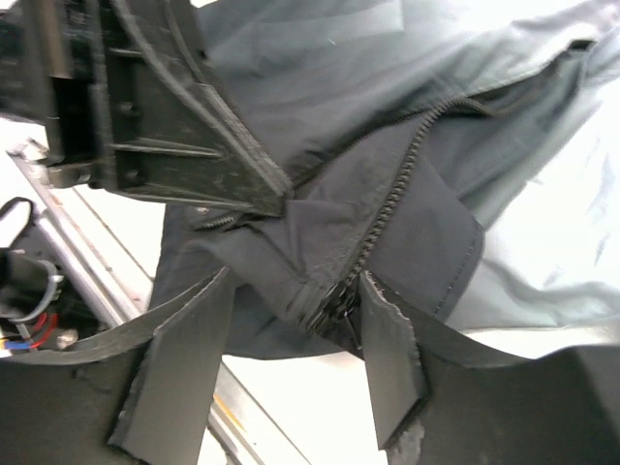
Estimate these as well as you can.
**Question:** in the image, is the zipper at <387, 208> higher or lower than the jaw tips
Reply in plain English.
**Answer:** In the image, the zipper at <387, 208> appears higher than the jaw tips.

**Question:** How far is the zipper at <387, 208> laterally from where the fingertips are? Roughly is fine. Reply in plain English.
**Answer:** For the fingers to line up with the zipper at <387, 208>, the hand should shift 4 centimetres right.

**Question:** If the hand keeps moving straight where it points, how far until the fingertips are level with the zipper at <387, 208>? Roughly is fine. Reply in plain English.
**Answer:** Measured along the approach axis, the fingertips are short of the zipper at <387, 208> by 3 centimetres.

